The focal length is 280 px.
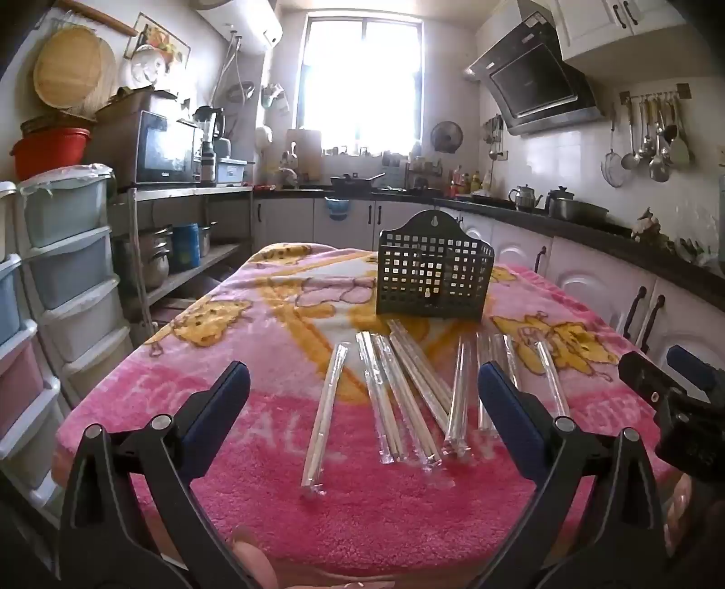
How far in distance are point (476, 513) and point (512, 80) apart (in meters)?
1.913

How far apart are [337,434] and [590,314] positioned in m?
0.556

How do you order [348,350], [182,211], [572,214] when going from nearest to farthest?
1. [348,350]
2. [572,214]
3. [182,211]

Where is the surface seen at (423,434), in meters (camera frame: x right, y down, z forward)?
(0.051, 0.122, 0.208)

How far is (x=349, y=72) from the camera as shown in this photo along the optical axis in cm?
201.8

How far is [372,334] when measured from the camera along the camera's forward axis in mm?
368

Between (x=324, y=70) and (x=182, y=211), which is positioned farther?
(x=324, y=70)

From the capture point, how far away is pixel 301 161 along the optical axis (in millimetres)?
2148

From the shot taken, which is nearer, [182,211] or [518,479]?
[518,479]

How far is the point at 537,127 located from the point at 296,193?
1624 millimetres

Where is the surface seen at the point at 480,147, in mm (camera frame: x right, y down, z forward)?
(1062, -1272, 2116)

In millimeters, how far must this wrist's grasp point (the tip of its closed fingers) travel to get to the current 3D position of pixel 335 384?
155

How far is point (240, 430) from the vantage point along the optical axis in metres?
0.196

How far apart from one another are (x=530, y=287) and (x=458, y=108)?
2.234m

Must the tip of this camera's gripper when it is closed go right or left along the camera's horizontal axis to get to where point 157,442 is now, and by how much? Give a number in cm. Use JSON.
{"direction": "left", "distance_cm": 5.4}

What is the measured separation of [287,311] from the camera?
0.422 m

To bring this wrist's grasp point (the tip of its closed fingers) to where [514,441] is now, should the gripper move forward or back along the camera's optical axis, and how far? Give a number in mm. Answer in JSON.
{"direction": "back", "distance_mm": 60}

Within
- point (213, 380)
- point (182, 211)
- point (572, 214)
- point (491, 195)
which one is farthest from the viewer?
point (491, 195)

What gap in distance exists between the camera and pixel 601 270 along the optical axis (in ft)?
1.606

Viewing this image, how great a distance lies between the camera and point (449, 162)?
219.2cm

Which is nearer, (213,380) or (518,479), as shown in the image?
(518,479)

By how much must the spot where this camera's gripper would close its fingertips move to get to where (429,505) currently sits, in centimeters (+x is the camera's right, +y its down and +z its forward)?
(4.5, 11.1, 1.2)

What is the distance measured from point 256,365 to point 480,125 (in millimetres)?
2668

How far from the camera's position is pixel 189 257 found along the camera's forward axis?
3.427ft

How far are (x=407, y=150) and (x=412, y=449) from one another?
2468mm

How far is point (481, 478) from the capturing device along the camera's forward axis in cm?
15.9

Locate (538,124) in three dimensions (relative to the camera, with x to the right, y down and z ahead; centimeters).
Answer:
(105.9, -98.2, 120.8)
